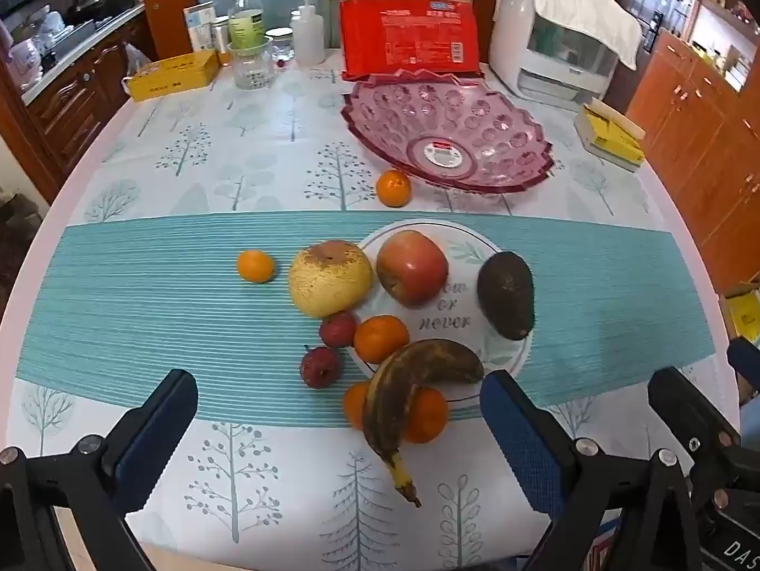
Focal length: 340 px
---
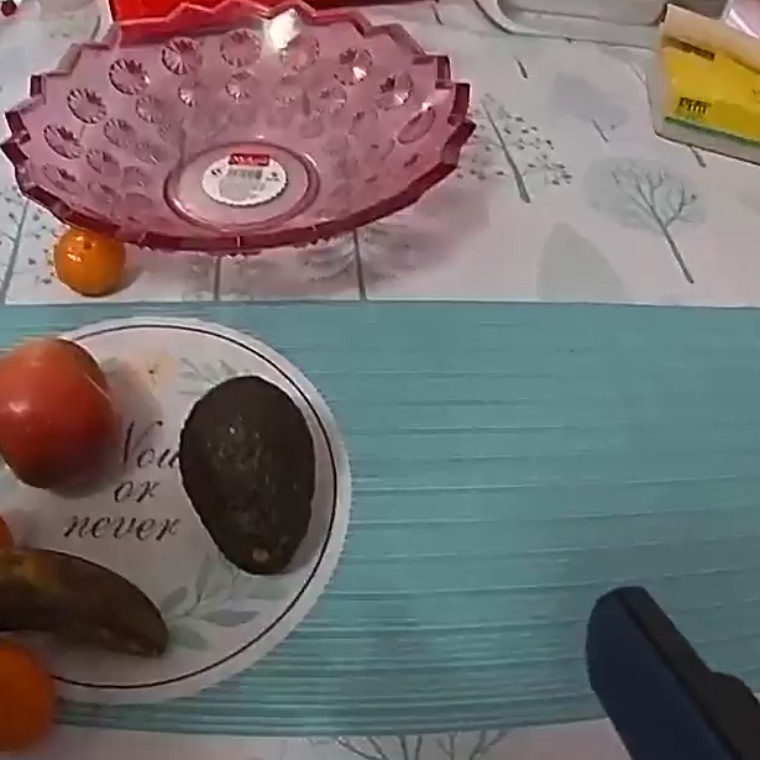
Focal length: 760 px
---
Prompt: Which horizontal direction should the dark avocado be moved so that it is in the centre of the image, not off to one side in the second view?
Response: right

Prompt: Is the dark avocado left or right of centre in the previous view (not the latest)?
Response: right

